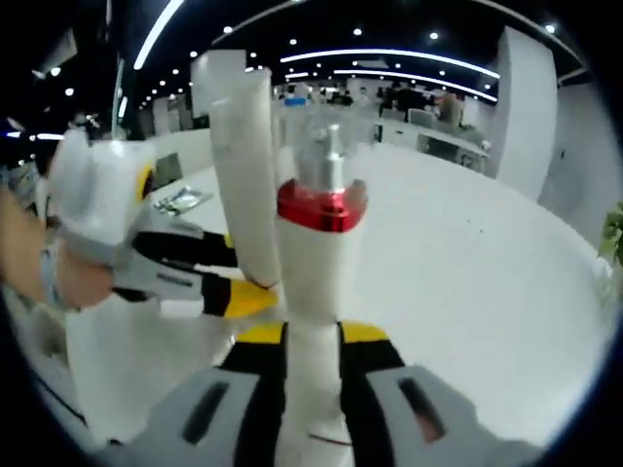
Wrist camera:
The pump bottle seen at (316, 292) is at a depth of 4.3 in.
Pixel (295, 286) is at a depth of 4.4 in.
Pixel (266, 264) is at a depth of 5.9 in.
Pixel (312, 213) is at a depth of 3.2 in.
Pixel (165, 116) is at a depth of 119.8 in.
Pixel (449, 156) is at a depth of 85.2 in.
